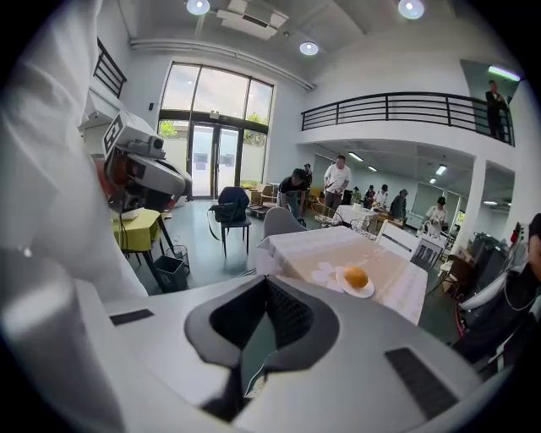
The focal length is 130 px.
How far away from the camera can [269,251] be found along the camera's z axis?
0.640m

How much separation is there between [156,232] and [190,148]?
128.66 inches

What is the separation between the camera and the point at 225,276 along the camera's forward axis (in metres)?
1.314

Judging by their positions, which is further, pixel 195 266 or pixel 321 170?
pixel 321 170

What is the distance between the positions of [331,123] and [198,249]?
4.812 meters

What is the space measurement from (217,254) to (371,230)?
287.5 cm

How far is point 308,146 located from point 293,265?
550.7 centimetres

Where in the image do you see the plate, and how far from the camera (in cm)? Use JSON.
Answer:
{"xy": [363, 290], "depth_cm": 34.7}

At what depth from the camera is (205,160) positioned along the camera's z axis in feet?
11.485

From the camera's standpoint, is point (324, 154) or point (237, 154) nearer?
point (237, 154)

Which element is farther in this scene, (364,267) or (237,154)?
(237,154)

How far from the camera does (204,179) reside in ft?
12.103

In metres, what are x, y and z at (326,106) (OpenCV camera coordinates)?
(1.829, -3.514, 3.220)

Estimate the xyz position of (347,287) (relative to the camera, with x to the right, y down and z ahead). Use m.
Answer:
(0.265, 0.251, 0.363)

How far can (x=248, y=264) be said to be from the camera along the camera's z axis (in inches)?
61.96

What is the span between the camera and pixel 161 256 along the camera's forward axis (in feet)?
3.071

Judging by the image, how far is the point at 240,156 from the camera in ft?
13.048

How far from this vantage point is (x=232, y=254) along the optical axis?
5.595 feet
